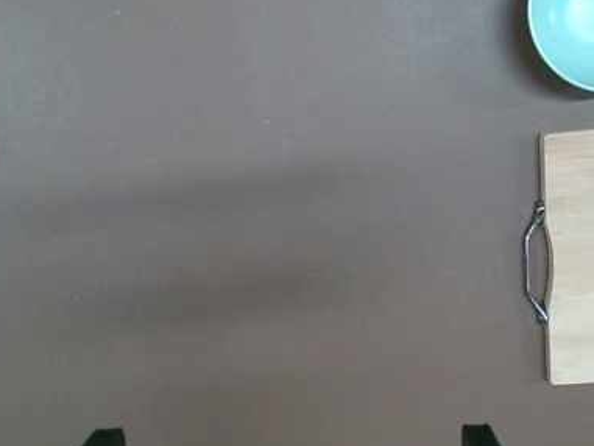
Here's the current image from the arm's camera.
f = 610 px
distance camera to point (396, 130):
53.4 cm
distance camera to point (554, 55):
47.0 cm
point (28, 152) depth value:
58.4 cm
